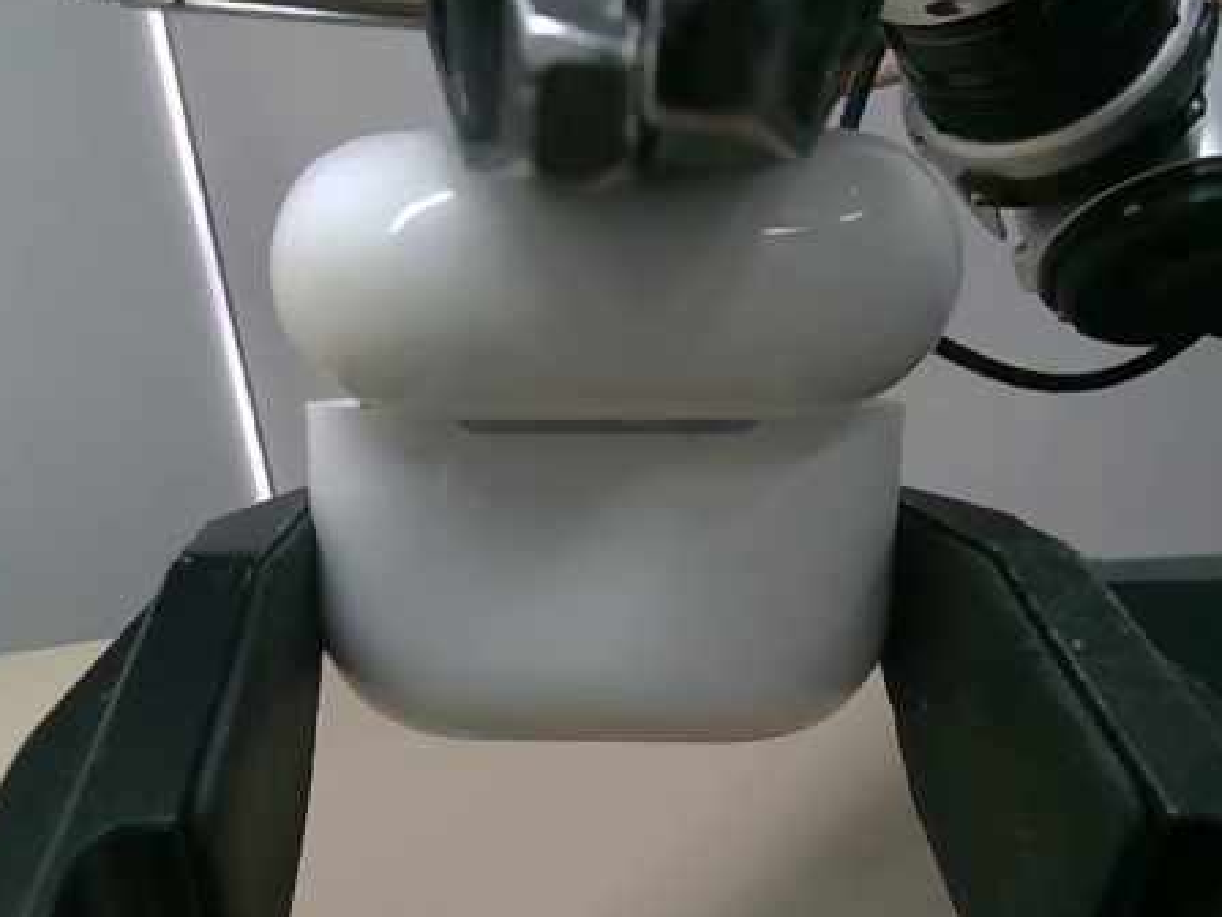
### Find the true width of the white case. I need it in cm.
4.7 cm

